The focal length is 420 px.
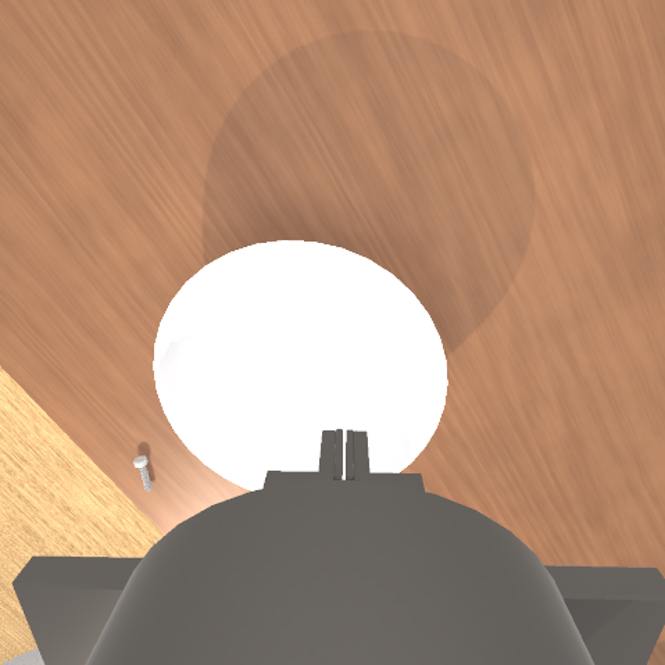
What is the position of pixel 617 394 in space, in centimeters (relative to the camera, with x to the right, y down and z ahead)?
(19.0, 4.1, 27.7)

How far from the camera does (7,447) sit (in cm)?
153.4

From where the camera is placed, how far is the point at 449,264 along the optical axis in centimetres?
25.1

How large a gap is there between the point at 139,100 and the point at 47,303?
0.144 m

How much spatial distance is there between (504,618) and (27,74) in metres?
0.310

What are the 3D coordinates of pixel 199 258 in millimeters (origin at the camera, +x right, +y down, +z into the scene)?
(-82, -46, 262)

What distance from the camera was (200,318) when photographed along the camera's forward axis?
0.254 m

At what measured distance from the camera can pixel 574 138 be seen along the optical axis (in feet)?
0.723

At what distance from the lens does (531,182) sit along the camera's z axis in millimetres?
231

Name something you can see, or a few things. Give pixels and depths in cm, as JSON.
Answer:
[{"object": "bowl", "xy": [297, 361], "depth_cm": 28.0}, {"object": "bolt", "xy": [143, 471], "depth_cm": 32.2}]

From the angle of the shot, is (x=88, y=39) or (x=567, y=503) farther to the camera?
(x=567, y=503)

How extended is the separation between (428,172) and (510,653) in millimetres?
229

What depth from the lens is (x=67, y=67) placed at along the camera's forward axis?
0.226m

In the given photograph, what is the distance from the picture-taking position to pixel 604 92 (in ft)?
0.693

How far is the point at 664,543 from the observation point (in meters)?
0.322

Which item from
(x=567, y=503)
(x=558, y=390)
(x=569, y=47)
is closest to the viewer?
(x=569, y=47)

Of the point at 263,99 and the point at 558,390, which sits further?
the point at 558,390

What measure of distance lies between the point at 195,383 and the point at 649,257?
284 mm
